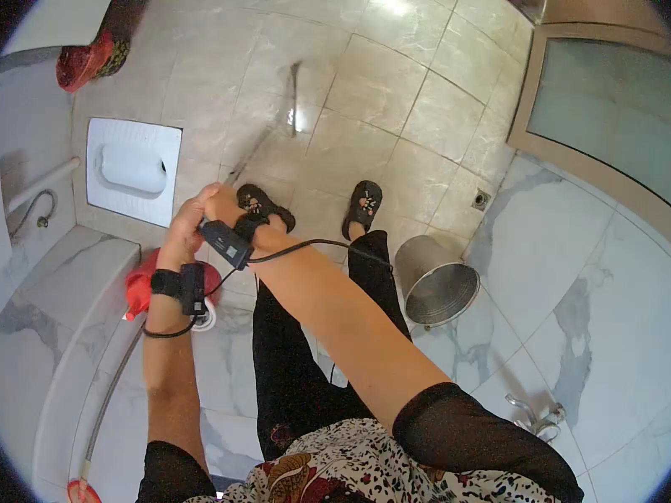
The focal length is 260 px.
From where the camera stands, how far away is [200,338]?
1.003 meters

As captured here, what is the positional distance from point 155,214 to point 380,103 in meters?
1.003

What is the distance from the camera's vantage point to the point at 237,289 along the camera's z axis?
1.165 m

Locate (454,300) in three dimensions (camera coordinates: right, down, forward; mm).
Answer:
(504, 212, 1004)

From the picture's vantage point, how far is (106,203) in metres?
0.842

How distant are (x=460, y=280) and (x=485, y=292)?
13.4 centimetres

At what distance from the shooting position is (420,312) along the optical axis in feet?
3.390

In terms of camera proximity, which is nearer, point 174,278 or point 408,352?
point 408,352

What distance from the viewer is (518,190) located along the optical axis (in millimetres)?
873

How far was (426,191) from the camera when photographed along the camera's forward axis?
99.0 centimetres

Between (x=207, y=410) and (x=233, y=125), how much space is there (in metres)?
1.018

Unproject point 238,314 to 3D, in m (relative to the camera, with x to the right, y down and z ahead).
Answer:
(-0.475, 0.307, 1.175)

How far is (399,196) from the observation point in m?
0.983

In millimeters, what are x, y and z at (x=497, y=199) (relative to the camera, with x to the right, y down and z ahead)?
(726, -236, 985)

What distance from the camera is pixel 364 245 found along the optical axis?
78.2 centimetres

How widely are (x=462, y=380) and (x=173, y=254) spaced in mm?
1146

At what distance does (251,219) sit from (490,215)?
107.6 cm

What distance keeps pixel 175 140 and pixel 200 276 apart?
756 millimetres

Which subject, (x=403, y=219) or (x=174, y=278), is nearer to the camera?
(x=174, y=278)

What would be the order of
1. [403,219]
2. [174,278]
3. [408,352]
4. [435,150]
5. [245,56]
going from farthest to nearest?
[403,219]
[435,150]
[245,56]
[174,278]
[408,352]

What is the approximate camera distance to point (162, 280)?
30.0cm

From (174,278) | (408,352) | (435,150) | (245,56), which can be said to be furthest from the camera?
(435,150)

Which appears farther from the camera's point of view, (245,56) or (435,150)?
(435,150)
